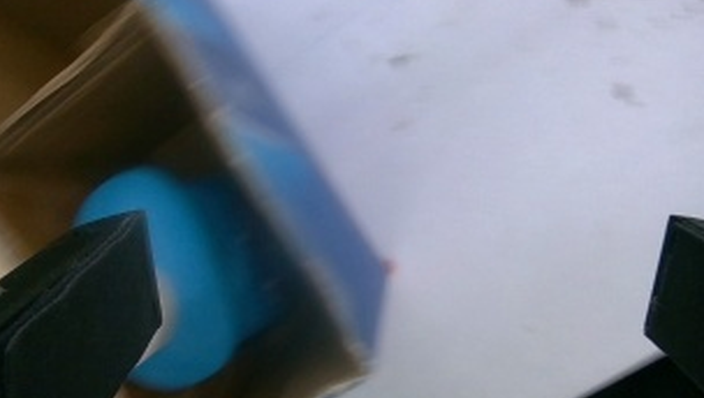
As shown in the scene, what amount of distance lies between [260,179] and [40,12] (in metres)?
0.20

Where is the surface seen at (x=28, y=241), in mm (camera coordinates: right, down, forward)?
(-127, 17, 196)

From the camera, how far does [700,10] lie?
1.030ft

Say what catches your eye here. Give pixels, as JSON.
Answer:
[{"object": "box", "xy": [244, 119]}]

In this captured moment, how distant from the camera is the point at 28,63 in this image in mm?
266

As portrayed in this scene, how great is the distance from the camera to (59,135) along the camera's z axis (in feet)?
0.70

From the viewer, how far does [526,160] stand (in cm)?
32.8

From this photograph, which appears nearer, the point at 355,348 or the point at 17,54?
the point at 355,348

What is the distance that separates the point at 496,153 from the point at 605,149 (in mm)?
70

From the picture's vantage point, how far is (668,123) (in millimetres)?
321

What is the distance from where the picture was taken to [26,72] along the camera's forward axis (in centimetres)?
26.0

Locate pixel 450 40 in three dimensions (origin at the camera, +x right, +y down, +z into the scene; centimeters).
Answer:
(6.3, -10.2, 32.6)

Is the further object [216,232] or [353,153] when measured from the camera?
[353,153]

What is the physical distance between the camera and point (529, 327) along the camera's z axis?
336 millimetres

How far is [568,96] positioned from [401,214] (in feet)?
0.43

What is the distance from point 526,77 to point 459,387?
0.697 ft

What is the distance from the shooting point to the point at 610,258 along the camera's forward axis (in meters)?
0.33

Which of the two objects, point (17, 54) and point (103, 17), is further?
point (103, 17)
